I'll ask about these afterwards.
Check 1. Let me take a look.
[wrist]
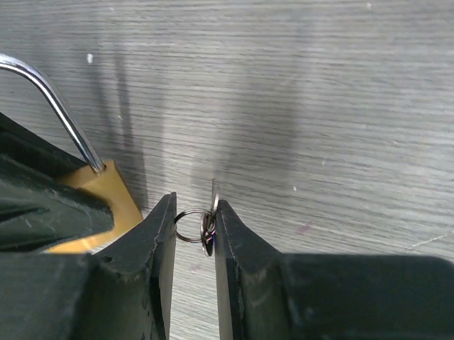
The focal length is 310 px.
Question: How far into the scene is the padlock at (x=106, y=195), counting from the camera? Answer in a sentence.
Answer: In camera coordinates, the padlock at (x=106, y=195) has a depth of 15.9 centimetres.

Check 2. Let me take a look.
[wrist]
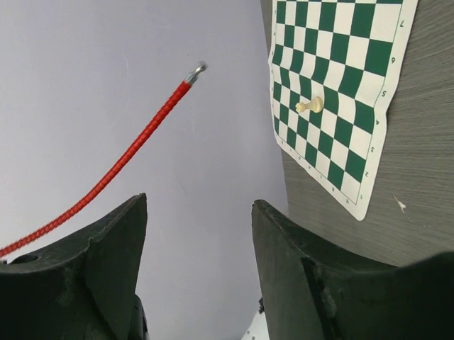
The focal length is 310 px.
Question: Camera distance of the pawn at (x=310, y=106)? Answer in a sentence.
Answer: The distance from the camera to the pawn at (x=310, y=106) is 49.9 centimetres.

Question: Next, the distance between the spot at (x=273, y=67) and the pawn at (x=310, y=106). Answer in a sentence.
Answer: The actual distance between the spot at (x=273, y=67) and the pawn at (x=310, y=106) is close to 17.0 centimetres.

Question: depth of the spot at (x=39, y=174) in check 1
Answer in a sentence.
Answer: The camera is separated from the spot at (x=39, y=174) in check 1 by 13.4 centimetres.

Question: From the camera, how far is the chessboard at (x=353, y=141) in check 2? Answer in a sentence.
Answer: Measured from the camera, the chessboard at (x=353, y=141) in check 2 is 43.7 centimetres away.

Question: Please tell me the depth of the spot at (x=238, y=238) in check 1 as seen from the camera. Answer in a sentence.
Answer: The distance between the lens and the spot at (x=238, y=238) in check 1 is 9.5 centimetres.

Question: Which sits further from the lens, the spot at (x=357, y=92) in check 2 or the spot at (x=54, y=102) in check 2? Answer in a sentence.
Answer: For the spot at (x=54, y=102) in check 2 versus the spot at (x=357, y=92) in check 2, the deeper object is the spot at (x=54, y=102) in check 2.

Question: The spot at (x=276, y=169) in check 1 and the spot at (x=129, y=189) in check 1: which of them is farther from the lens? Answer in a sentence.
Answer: Between the spot at (x=276, y=169) in check 1 and the spot at (x=129, y=189) in check 1, the object deeper in the scene is the spot at (x=129, y=189) in check 1.

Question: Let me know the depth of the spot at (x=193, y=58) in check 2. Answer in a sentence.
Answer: The range from the camera to the spot at (x=193, y=58) in check 2 is 69.0 centimetres.

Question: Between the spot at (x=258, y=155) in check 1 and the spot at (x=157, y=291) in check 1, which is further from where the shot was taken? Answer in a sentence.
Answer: As for the spot at (x=157, y=291) in check 1 and the spot at (x=258, y=155) in check 1, the farther away is the spot at (x=258, y=155) in check 1.

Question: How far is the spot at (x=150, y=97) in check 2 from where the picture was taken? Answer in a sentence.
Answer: The camera is separated from the spot at (x=150, y=97) in check 2 by 67.1 centimetres.

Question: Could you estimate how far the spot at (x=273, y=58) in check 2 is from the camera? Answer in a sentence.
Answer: The camera depth at the spot at (x=273, y=58) in check 2 is 62.5 centimetres.

